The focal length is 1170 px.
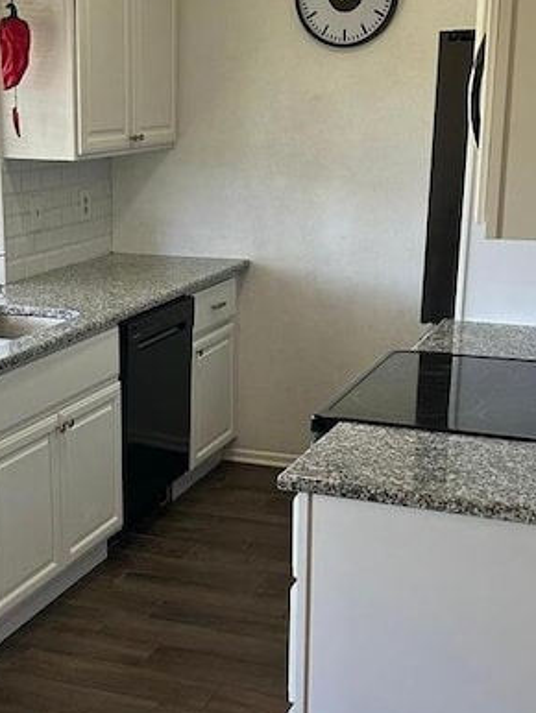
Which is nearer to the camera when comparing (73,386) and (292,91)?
(73,386)

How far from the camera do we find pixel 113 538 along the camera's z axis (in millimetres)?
4162

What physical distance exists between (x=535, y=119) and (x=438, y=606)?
900 mm

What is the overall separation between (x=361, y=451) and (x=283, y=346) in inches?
102

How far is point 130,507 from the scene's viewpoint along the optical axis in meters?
4.14

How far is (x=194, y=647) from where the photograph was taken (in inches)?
136

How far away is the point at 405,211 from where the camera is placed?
4.75 metres

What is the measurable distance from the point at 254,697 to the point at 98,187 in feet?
8.40

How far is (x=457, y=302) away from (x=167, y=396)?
117 cm

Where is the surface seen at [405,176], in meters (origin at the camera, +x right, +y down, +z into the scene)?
(0.54, -0.71, 4.72)

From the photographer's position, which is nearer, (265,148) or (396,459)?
(396,459)

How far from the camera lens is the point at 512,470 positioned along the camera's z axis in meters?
2.32

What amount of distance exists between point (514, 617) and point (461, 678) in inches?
6.6

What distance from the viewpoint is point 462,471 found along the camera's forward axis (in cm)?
229

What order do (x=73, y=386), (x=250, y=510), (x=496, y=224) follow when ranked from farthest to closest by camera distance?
(x=250, y=510) > (x=73, y=386) > (x=496, y=224)

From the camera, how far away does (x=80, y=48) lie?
4111 millimetres

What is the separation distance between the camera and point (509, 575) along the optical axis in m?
2.15

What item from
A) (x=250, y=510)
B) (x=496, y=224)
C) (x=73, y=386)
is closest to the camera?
(x=496, y=224)

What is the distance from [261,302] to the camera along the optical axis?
16.4 ft

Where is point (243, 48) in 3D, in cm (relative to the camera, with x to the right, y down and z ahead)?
(-11, -126, 484)

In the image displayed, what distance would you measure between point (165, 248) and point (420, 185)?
44.7 inches

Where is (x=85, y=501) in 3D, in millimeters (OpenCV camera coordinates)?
(-601, 479, 3801)

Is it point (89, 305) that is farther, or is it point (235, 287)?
point (235, 287)
